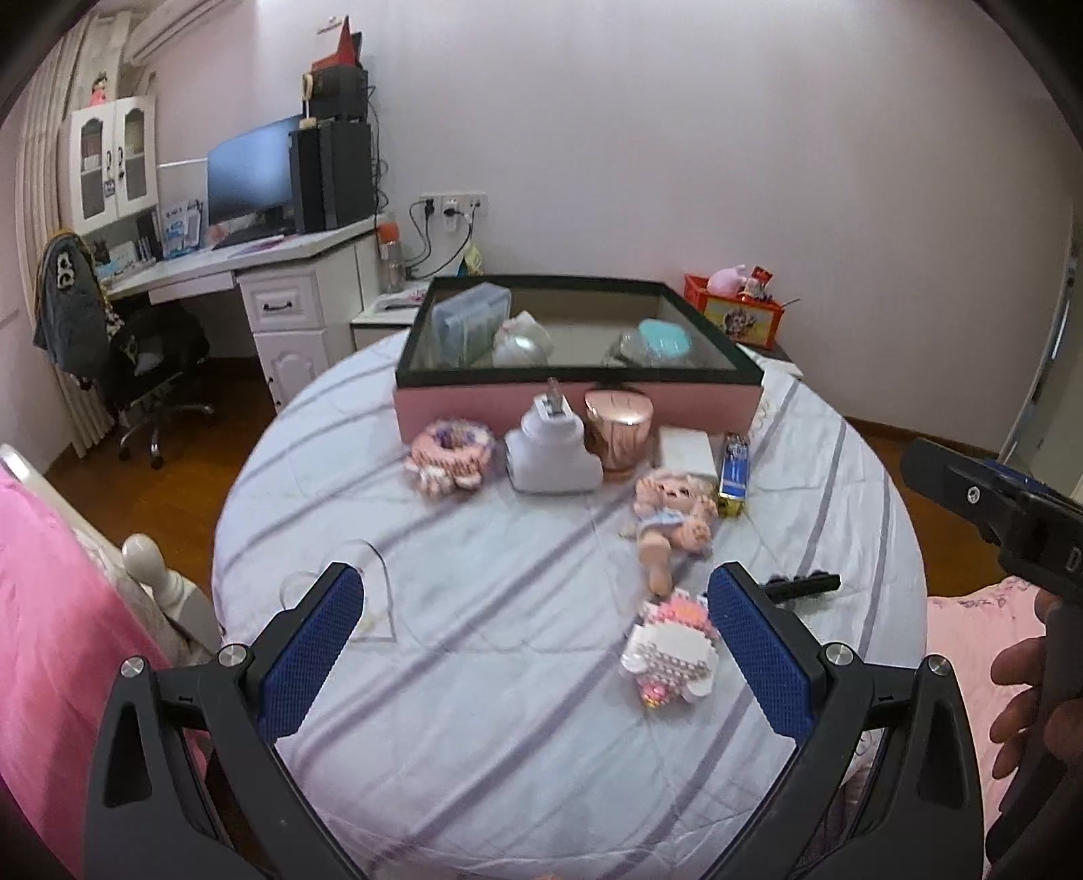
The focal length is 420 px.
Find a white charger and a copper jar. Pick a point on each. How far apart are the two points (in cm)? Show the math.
White charger: pixel (552, 447), depth ≈ 24.6 cm
Copper jar: pixel (618, 427), depth ≈ 25.3 cm
Gap in the image plane ≈ 4.3 cm
Depth gap = 25.3 - 24.6 = 0.7 cm
Straight-line distance = sqrt(gap in the image plane^2 + depth gap^2) = sqrt(4.3^2 + 0.7^2) = 4.4 cm
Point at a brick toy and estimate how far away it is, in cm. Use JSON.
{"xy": [671, 654], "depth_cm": 15.3}
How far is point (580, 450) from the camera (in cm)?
25.2
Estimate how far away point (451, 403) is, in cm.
28.2
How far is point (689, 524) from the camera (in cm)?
19.3
